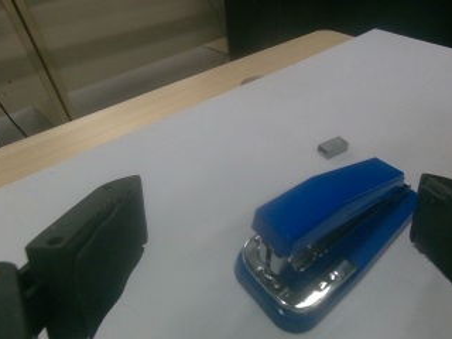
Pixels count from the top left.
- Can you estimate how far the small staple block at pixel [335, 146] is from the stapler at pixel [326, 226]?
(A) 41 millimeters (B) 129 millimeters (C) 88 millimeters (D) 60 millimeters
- (B)
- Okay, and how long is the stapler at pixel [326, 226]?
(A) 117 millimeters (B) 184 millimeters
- (A)
